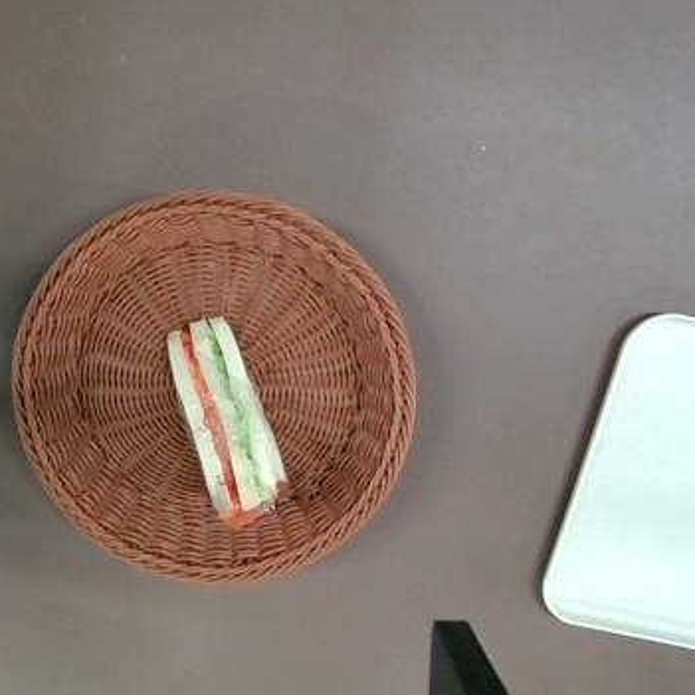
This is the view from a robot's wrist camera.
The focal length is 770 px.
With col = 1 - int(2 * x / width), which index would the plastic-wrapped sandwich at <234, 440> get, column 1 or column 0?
column 1
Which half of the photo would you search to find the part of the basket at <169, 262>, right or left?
left
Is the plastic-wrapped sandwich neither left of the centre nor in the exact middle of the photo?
no
